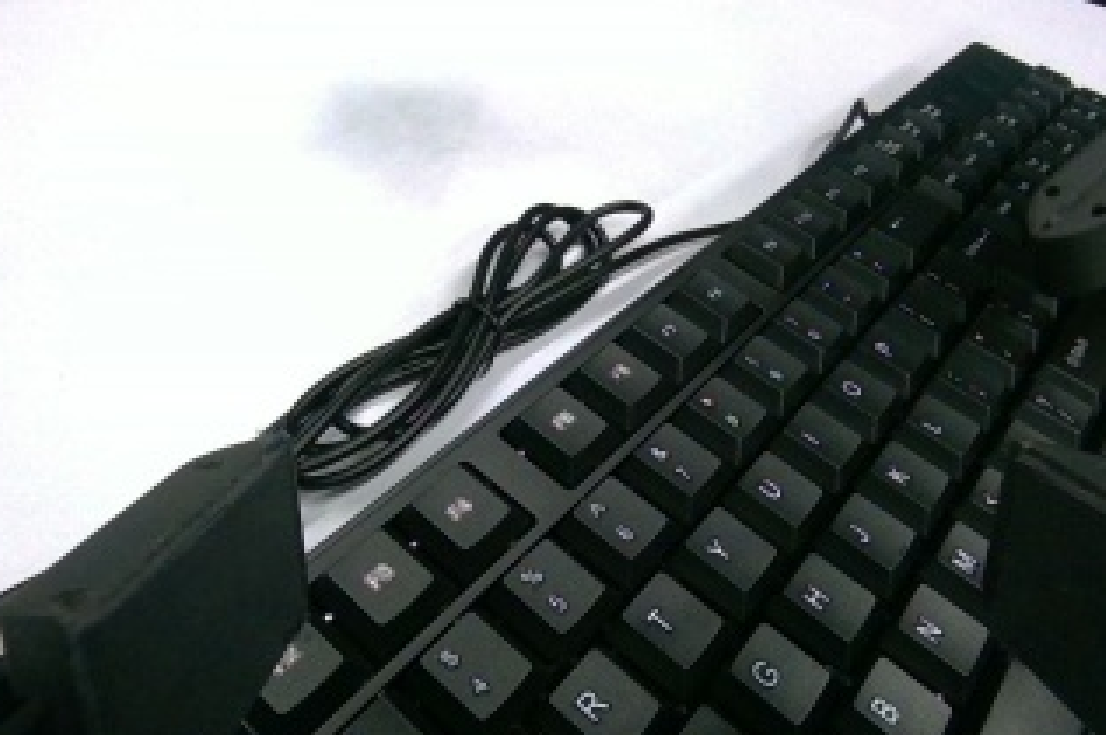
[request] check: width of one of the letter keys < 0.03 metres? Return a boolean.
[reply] true
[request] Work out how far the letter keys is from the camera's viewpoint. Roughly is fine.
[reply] 0.14 metres
